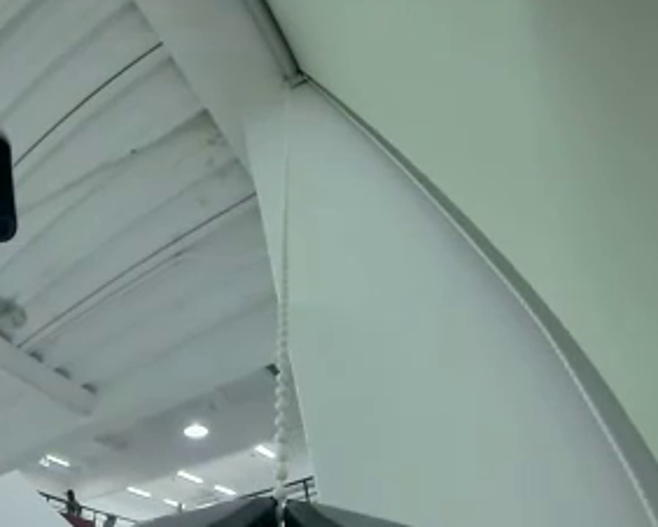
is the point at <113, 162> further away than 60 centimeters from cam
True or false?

True

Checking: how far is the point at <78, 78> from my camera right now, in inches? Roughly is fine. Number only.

41

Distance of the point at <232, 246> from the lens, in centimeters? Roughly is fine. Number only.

162

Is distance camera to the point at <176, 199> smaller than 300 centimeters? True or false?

True

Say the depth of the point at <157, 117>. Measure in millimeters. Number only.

1221

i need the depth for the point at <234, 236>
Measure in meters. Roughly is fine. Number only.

1.60

